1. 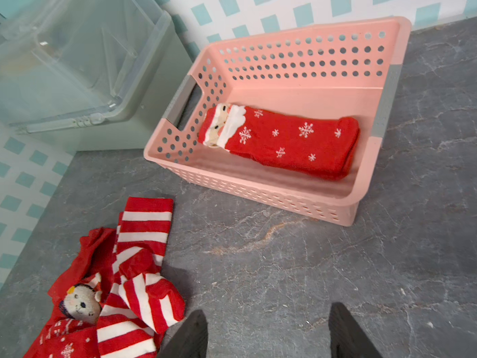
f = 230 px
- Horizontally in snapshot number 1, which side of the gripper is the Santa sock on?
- Right.
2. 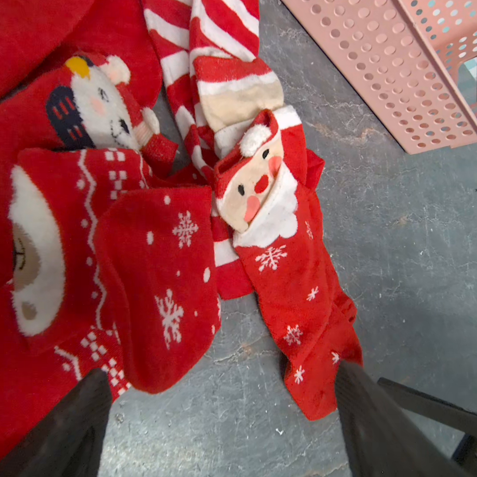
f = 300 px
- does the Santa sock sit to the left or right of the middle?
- Left.
